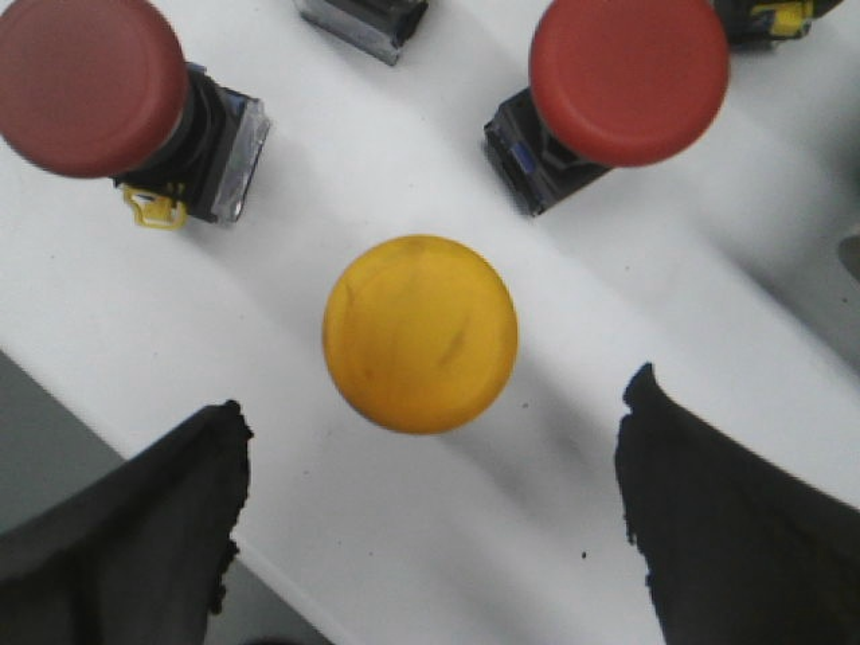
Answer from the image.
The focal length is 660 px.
Operator: In image pixel coordinates, with x growing rightward, does the yellow button seen at (419,325) have a larger x value than the red button seen at (628,73)?
A. yes
B. no
Robot: B
Operator: If the picture were rotated 90 degrees clockwise, would the yellow button seen at (419,325) appear above or below the red button seen at (628,73)?
A. below
B. above
Robot: B
